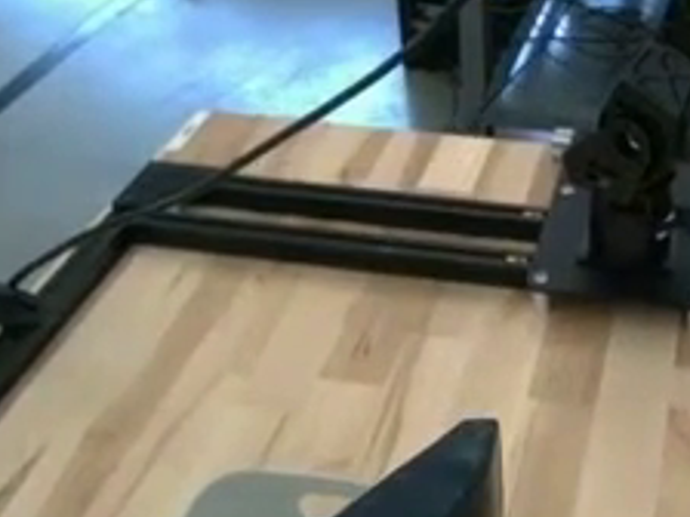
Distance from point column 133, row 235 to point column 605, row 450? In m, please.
0.387
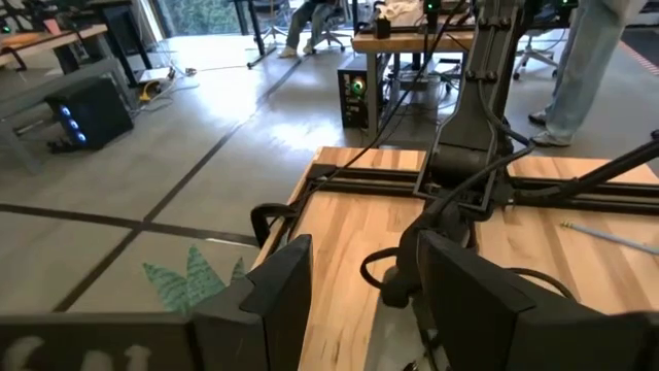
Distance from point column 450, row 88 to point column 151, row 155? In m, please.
2.554
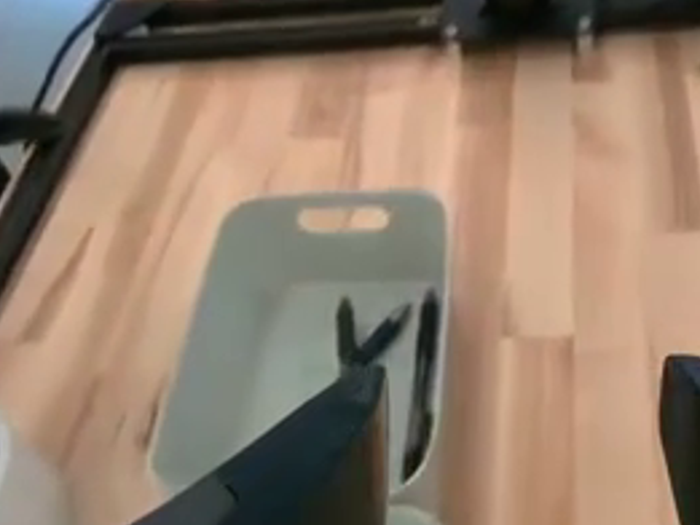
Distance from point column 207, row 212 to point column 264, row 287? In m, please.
0.119
